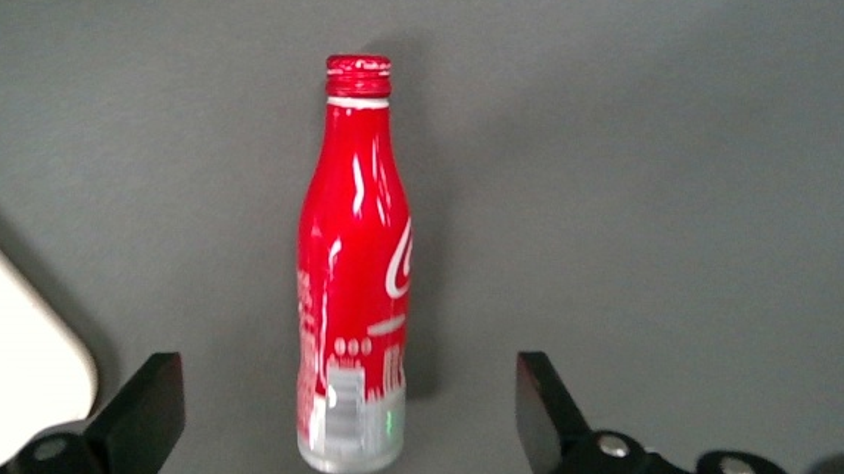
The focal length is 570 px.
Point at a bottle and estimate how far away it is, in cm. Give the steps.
Pixel: (354, 233)
Edges: (354, 55), (354, 473)
Apparent span = 473 - 55 = 418 px
True span ~ 17.0 cm
Depth = focal length * true span / apparent span = 570 * 17.0 / 418 = 23.2 cm
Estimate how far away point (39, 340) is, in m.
0.28
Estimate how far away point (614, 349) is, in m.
0.29
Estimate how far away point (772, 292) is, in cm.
28.4
